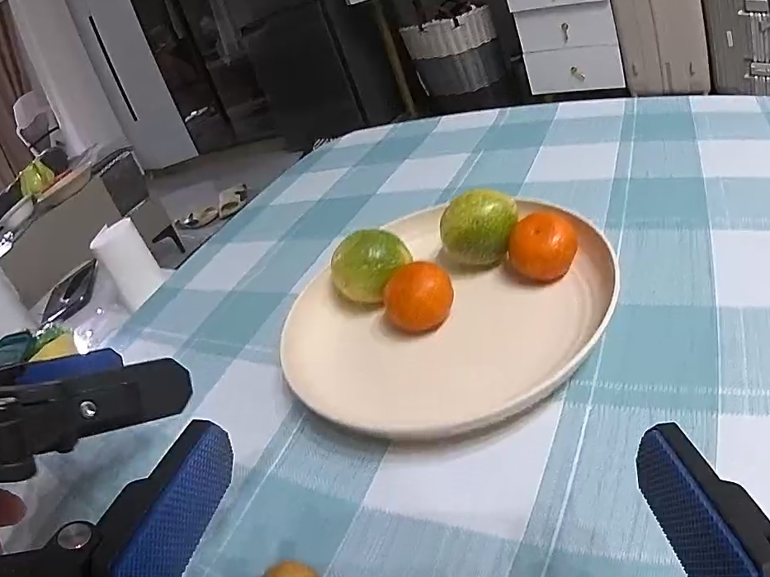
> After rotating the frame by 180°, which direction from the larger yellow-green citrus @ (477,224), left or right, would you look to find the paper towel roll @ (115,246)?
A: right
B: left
A
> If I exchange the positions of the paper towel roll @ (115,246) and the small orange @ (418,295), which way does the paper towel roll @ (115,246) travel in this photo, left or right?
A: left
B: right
B
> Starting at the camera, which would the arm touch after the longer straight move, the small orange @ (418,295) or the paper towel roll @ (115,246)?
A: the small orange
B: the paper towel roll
B
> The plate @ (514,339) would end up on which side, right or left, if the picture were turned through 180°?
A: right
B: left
B
